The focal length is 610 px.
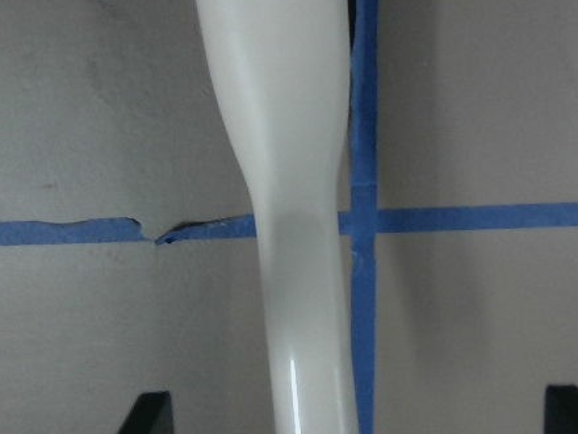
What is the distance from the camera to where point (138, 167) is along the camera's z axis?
0.223 m

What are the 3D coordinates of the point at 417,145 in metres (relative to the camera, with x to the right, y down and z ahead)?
(0.046, -0.026, 0.218)

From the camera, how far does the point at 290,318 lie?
0.542ft

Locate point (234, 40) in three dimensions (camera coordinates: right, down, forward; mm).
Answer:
(-14, -44, 152)

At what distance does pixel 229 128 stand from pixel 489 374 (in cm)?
16.3

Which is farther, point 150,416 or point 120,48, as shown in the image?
point 120,48

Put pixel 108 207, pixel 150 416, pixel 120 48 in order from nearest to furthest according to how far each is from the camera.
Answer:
1. pixel 150 416
2. pixel 120 48
3. pixel 108 207

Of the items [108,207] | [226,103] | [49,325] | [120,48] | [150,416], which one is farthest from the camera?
[49,325]

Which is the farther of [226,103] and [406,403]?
[406,403]

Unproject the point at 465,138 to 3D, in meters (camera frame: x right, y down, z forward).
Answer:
(0.064, -0.028, 0.216)

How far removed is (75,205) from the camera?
0.754 feet

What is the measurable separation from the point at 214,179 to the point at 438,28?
9.5 cm

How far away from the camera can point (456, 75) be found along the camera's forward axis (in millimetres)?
207

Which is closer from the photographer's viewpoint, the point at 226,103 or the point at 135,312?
the point at 226,103

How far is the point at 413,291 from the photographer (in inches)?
9.51

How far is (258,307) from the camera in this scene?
246 mm

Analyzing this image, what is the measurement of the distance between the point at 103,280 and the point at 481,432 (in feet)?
0.568

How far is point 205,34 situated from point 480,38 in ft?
0.325

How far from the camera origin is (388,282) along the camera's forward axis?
0.787 ft

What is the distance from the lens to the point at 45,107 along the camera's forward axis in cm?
21.5

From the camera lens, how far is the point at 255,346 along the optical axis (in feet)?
0.830

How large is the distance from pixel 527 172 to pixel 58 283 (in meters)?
0.184

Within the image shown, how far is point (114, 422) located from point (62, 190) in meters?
0.107
